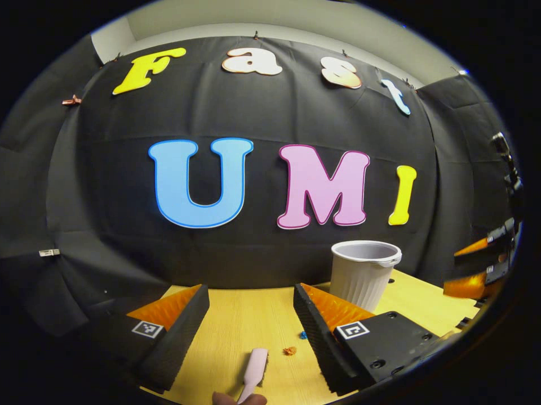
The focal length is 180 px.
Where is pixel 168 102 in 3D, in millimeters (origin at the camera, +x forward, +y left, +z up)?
(436, 323, 382)

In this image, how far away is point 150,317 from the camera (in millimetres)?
71

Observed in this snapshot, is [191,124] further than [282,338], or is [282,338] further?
[191,124]

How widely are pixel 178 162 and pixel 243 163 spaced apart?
7.40 inches

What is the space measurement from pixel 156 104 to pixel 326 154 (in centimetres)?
60.2

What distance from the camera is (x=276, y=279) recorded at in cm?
56.2

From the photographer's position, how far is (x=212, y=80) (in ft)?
1.537

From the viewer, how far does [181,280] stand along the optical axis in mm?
504

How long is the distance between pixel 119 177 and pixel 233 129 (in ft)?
1.315

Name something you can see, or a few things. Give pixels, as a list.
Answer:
- orange scrap [289, 351]

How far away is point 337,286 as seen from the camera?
0.420m

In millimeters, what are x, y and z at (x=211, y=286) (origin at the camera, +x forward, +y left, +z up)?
(527, 196, -326)

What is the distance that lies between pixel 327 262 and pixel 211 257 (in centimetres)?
39.8

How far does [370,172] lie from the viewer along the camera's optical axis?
59.9 centimetres

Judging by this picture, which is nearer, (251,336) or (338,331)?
(338,331)

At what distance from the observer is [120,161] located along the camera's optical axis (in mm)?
413

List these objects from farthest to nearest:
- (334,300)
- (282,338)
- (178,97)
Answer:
(178,97) > (282,338) > (334,300)

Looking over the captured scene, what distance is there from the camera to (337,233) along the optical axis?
1.913ft
